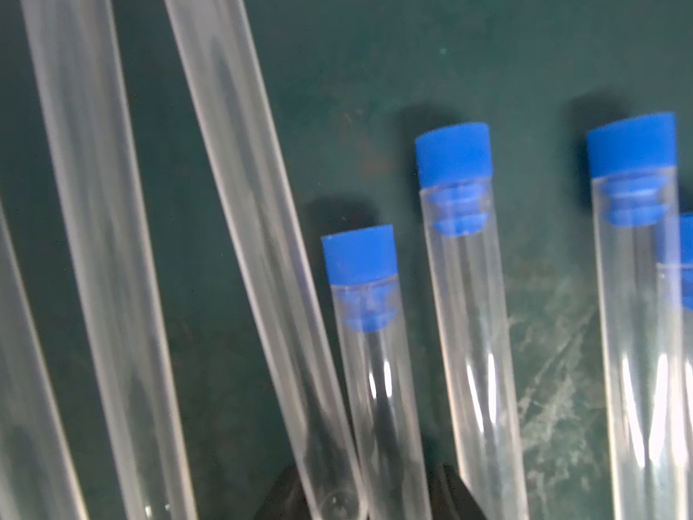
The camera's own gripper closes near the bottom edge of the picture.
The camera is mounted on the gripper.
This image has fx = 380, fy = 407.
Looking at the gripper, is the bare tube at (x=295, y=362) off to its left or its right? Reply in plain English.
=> In this image, the bare tube at (x=295, y=362) sits on the gripper's left.
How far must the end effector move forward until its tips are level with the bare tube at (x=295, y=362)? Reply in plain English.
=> Along the gripper's pointing direction, the bare tube at (x=295, y=362) lies ahead of the fingertips by 0.6 centimetres.
